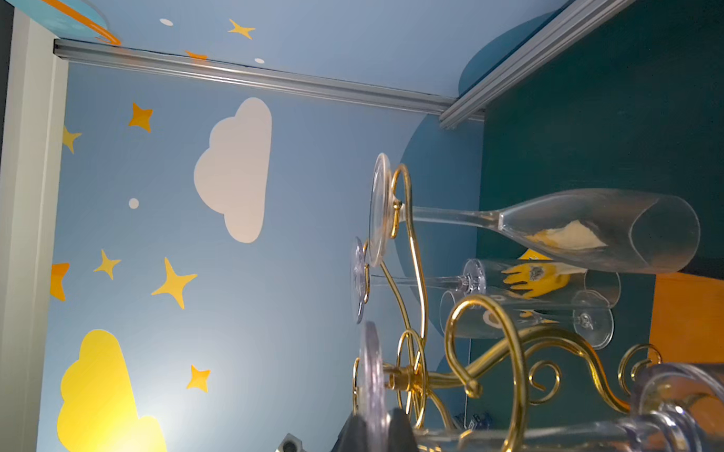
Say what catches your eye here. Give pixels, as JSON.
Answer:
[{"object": "stem", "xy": [572, 432]}]

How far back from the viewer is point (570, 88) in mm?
558

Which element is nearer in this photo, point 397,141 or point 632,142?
point 632,142

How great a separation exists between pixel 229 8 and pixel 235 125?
0.884 feet

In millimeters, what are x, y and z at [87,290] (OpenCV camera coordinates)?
(-598, 132, 776)

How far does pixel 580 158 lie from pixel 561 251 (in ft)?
1.190

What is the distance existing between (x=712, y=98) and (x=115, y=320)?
104.5 cm

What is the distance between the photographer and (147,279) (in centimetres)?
79.4

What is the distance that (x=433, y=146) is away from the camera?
0.882 metres

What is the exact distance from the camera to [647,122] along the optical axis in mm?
419

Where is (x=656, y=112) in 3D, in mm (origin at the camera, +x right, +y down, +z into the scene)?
(344, -123, 409)

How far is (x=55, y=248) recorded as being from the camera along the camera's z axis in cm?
76.7

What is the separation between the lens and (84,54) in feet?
2.462

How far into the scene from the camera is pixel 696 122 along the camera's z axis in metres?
0.363

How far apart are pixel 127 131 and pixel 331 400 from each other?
0.738 m

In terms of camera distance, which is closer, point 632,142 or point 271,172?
point 632,142

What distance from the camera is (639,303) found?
1.335 ft

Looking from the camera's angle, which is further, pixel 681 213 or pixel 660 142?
pixel 660 142
